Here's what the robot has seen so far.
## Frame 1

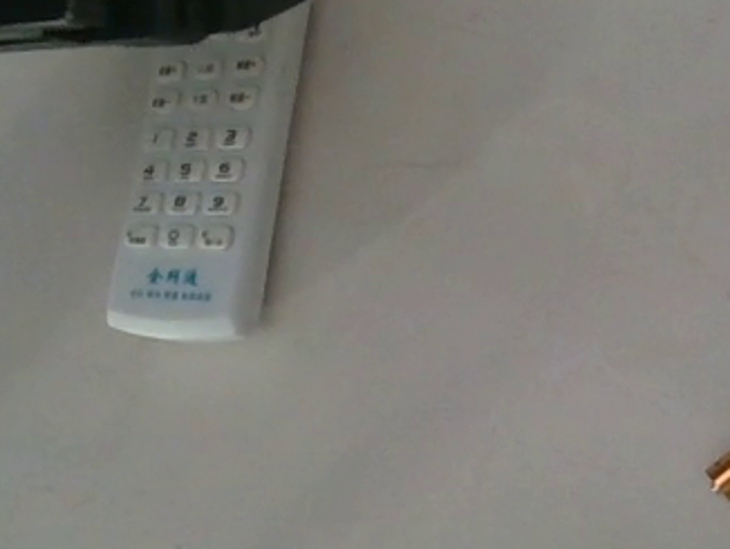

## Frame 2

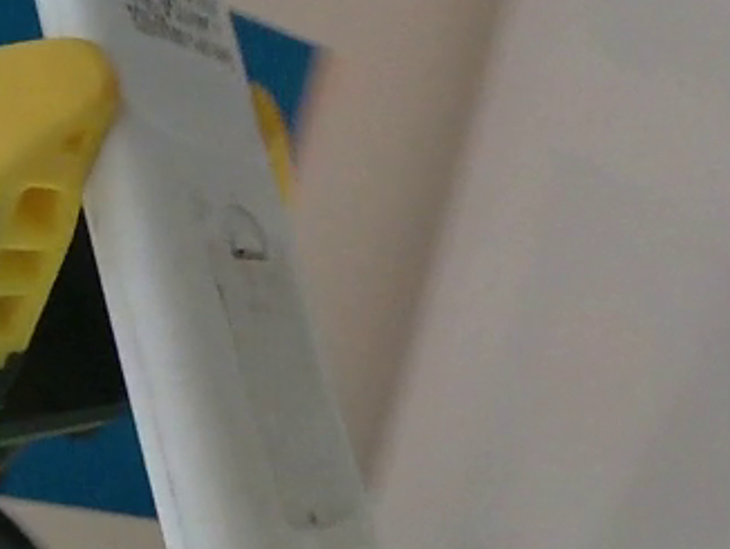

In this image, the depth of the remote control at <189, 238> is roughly 174 mm.
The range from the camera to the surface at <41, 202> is 175 mm.
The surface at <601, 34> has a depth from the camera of 599 mm.
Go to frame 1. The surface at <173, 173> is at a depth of 282 mm.
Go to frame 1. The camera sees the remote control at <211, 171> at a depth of 277 mm.
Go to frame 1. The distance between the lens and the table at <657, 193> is 235 mm.
